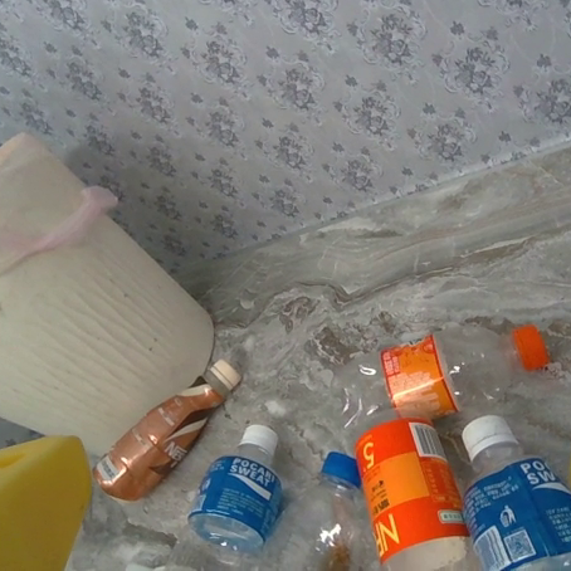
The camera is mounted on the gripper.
- To slide the bottle located at 522,513 away from the centre of the photo, which side of it should you push on, left or right?
- left
- Is the orange cap located at 528,341 inside a full-height crop that spans from the image's left edge to the gripper?
- no
